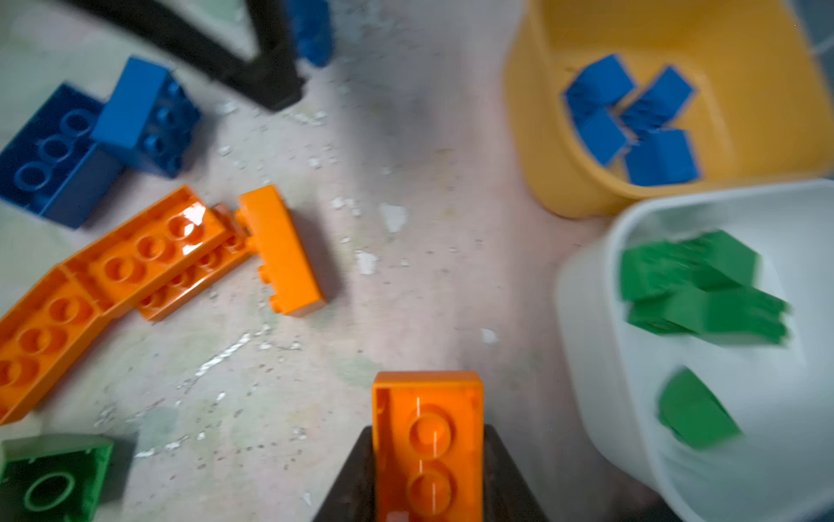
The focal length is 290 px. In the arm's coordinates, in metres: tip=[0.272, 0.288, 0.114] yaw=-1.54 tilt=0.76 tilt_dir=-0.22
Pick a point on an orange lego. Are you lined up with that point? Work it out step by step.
Orange lego: at (427, 405)
Spot straight below the gripper: (420, 440)
Gap right in the picture ≈ -0.003 m
Gap up in the picture ≈ 0.012 m
Picture right, in the arm's axes = (cos(yaw), sin(yaw)) = (cos(-1.54), sin(-1.54)) = (0.031, -1.000)
Picture up, in the arm's axes = (-sin(yaw), cos(yaw)) = (1.000, 0.031)
Move = gap right · picture right + gap up · picture up = -0.003 · (0.031, -1.000) + 0.012 · (1.000, 0.031) = (0.012, 0.003) m
Target = tip + move = (0.272, 0.288) + (0.012, 0.003) = (0.284, 0.291) m
Distance to move = √(0.012² + 0.003²) = 0.012 m
Lined up (within 0.02 m)? 0.012 < 0.02, so yes
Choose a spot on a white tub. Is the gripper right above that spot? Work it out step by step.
White tub: at (766, 477)
Spot straight below the gripper: (420, 440)
Gap right in the picture ≈ 0.242 m
Gap up in the picture ≈ -0.047 m
Picture right, in the arm's axes = (cos(yaw), sin(yaw)) = (cos(-1.54), sin(-1.54)) = (0.031, -1.000)
Picture up, in the arm's axes = (-sin(yaw), cos(yaw)) = (1.000, 0.031)
Move = gap right · picture right + gap up · picture up = 0.242 · (0.031, -1.000) + (-0.047) · (1.000, 0.031) = (-0.039, -0.243) m
Target = tip + move = (0.272, 0.288) + (-0.039, -0.243) = (0.233, 0.045) m
Distance to move = √((-0.039)² + (-0.243)²) = 0.246 m
Lined up (within 0.02 m)? 0.246 ≥ 0.02, so no
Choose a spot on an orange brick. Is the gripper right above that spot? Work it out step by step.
Orange brick: at (134, 259)
Spot straight below the gripper: (420, 440)
Gap right in the picture ≈ -0.132 m
Gap up in the picture ≈ 0.069 m
Picture right, in the arm's axes = (cos(yaw), sin(yaw)) = (cos(-1.54), sin(-1.54)) = (0.031, -1.000)
Picture up, in the arm's axes = (-sin(yaw), cos(yaw)) = (1.000, 0.031)
Move = gap right · picture right + gap up · picture up = -0.132 · (0.031, -1.000) + 0.069 · (1.000, 0.031) = (0.065, 0.134) m
Target = tip + move = (0.272, 0.288) + (0.065, 0.134) = (0.337, 0.422) m
Distance to move = √(0.065² + 0.134²) = 0.149 m
Lined up (within 0.02 m)? 0.149 ≥ 0.02, so no
